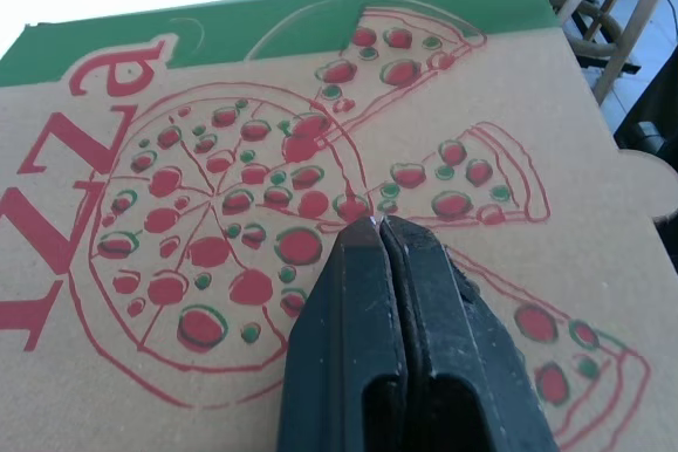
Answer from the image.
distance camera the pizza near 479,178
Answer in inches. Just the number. 4.5
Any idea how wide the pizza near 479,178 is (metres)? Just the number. 0.037
